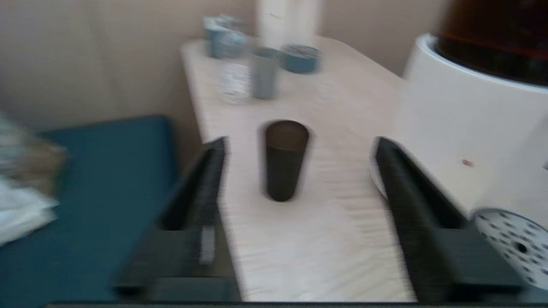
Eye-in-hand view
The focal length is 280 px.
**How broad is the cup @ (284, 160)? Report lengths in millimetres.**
~56 millimetres

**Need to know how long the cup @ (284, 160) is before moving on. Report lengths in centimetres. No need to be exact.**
~13 centimetres

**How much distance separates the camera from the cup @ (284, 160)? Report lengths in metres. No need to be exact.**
~0.40 metres

